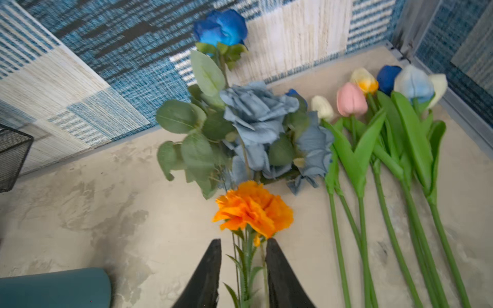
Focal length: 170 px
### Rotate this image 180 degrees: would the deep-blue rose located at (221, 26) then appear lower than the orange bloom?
yes

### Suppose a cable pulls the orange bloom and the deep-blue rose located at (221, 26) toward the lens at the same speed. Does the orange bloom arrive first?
yes

